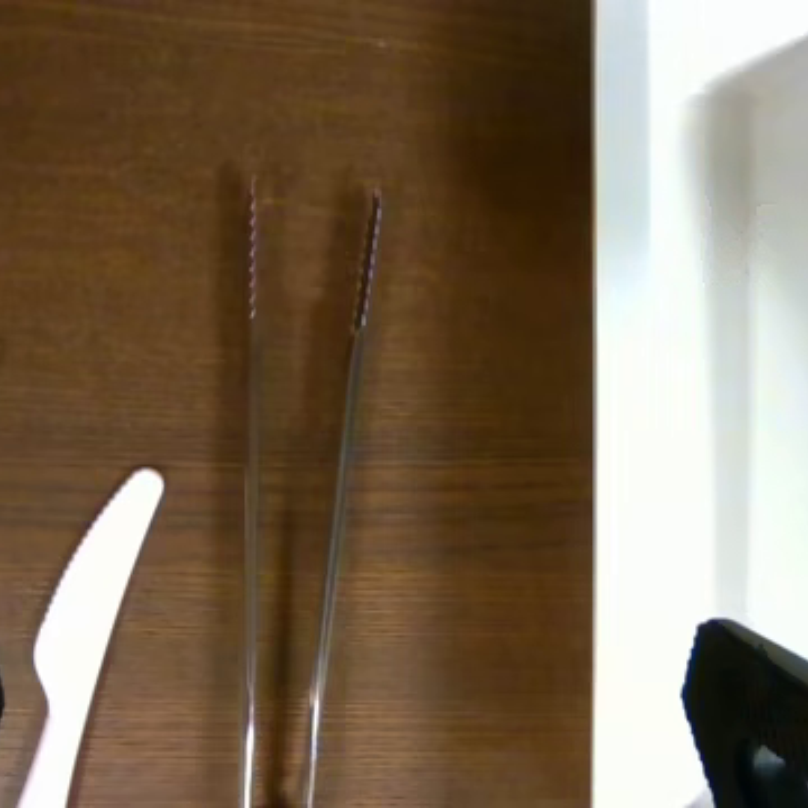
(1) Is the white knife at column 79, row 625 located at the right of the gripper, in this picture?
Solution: No.
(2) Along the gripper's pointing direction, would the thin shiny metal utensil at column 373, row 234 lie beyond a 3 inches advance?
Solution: Yes.
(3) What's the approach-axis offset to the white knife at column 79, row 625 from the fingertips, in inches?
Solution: 4.4 inches.
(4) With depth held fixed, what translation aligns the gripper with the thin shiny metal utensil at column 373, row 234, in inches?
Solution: Right: 0.4 inches; up: 0.6 inches.
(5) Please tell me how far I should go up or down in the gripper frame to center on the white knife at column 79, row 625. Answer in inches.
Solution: Down: 3.8 inches.
